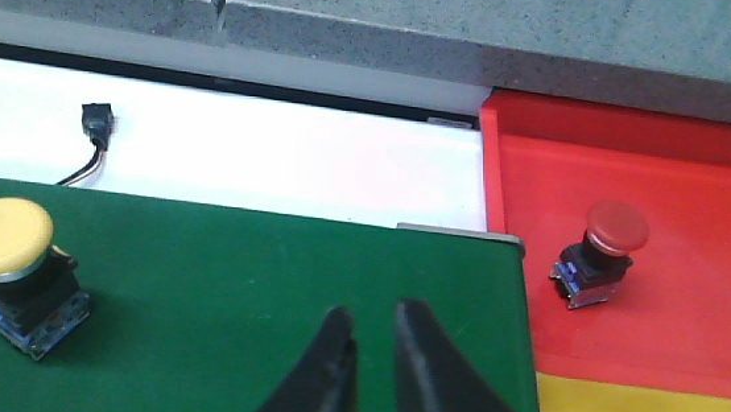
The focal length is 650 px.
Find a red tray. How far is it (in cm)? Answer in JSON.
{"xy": [699, 320], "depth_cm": 45.0}
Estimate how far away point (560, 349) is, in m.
0.420
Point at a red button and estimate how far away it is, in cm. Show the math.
Pixel: (618, 227)
Endpoints: (587, 227), (648, 227)
Apparent size = 648 - 587 = 61 px
Physical size ~ 3.6 cm
Depth = focal length * physical size / apparent size = 650 * 3.6 / 61 = 38.4 cm
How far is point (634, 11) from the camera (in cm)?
53.8
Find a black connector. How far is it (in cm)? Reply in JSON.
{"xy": [99, 122], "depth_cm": 48.7}
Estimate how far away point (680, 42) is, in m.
0.514
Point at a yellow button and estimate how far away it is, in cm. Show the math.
Pixel: (1, 234)
Endpoints: (3, 198), (3, 274)
Apparent size = 274 - 198 = 76 px
Physical size ~ 3.3 cm
Depth = focal length * physical size / apparent size = 650 * 3.3 / 76 = 28.2 cm
